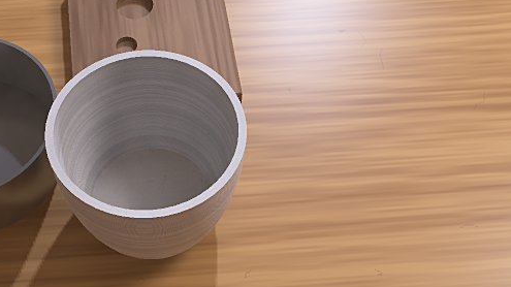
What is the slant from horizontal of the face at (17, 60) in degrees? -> About 89°.
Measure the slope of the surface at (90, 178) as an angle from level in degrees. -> About 71°.
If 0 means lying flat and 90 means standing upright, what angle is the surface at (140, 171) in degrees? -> About 0°.
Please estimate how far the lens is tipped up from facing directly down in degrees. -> About 34°.
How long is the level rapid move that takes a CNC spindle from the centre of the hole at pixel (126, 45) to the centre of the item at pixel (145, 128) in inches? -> About 3 in.
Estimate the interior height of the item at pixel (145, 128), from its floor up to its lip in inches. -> About 2 in.
